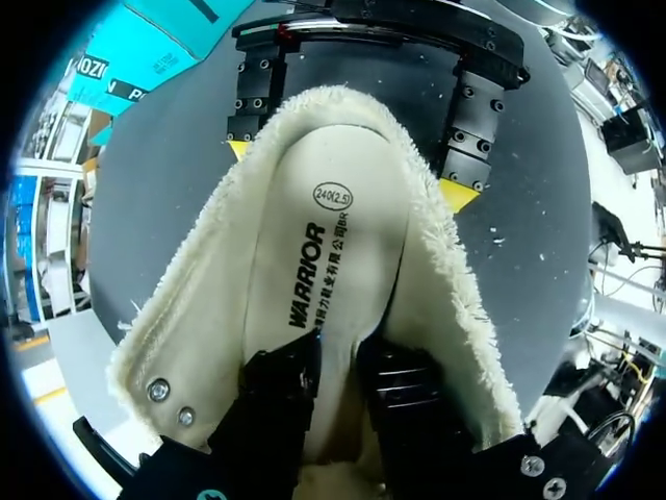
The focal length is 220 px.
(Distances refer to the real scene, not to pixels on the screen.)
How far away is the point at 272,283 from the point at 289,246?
1.9 centimetres

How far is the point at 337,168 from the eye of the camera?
88 mm

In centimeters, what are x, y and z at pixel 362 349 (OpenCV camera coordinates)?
(1.1, 4.1, 9.0)

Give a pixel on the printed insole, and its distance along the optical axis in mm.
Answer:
(324, 251), 93 mm

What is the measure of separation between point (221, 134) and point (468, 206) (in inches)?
6.76

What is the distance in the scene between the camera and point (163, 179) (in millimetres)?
143

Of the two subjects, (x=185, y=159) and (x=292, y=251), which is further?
(x=185, y=159)

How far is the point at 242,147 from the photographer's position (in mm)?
91

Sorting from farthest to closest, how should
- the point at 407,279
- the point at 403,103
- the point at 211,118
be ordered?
1. the point at 211,118
2. the point at 403,103
3. the point at 407,279

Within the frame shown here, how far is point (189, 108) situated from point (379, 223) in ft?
0.67

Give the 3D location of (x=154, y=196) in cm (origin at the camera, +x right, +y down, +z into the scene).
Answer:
(-17.2, -5.6, 14.6)

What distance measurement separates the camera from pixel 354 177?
8.8 centimetres

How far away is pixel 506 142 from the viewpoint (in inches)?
3.70

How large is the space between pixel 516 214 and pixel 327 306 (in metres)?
0.12

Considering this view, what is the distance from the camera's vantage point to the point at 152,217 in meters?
0.15

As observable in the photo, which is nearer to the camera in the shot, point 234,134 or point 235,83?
point 234,134

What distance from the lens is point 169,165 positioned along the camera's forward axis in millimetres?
141

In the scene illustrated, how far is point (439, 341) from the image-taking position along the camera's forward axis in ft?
0.23
